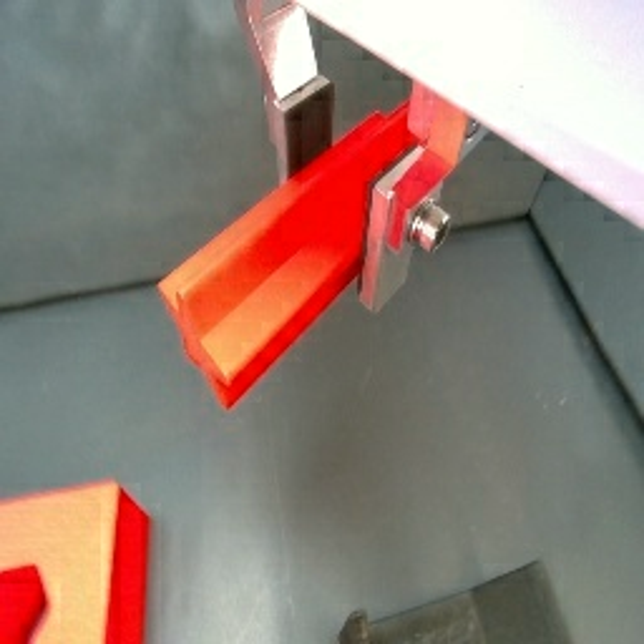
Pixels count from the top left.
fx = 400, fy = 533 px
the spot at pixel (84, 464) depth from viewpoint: 10.1 in
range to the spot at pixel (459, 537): 9.4 in
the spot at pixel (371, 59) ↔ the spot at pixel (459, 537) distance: 10.5 in
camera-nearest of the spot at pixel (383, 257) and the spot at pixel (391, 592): the spot at pixel (383, 257)
